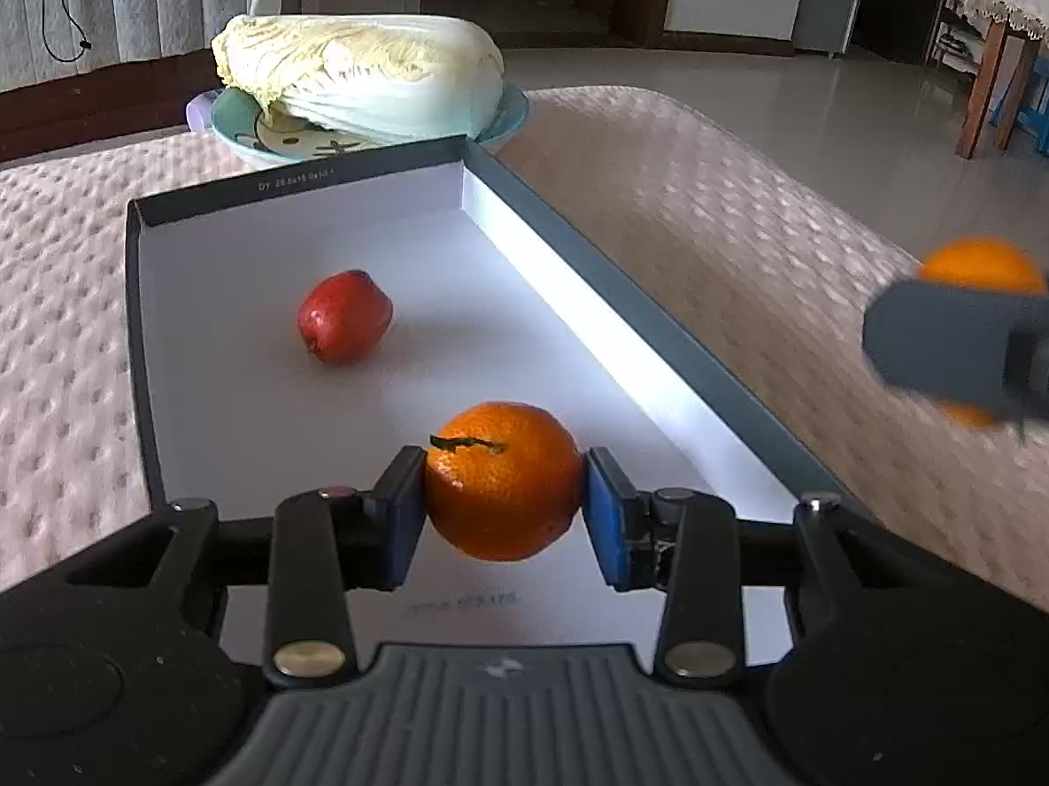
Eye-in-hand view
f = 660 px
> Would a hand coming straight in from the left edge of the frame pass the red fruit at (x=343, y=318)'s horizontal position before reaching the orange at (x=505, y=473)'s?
yes
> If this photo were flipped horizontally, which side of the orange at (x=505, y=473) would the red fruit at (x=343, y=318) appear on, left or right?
right
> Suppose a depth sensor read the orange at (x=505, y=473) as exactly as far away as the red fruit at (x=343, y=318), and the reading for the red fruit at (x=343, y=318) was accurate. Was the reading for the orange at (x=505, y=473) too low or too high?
too high
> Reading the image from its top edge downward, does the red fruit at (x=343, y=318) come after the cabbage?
yes
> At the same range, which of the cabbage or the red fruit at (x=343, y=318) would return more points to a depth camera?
the cabbage
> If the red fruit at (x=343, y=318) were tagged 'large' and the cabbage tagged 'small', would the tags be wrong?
yes
